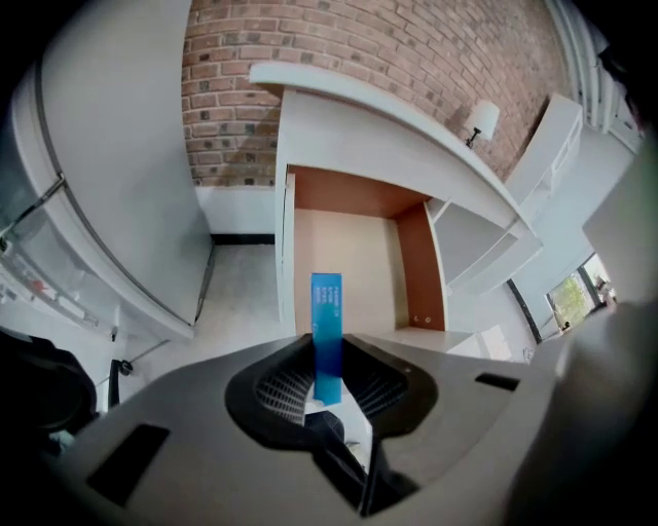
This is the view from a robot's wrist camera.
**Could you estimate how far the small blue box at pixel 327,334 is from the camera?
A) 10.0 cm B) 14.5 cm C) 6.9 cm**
A

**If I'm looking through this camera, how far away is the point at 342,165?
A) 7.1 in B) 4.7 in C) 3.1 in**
A

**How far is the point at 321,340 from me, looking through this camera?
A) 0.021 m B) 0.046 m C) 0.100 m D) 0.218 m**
C

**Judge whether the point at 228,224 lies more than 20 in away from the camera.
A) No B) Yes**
B

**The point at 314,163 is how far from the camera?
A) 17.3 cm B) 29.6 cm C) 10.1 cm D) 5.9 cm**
A

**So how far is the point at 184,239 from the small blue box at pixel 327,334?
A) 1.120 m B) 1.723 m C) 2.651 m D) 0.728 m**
D

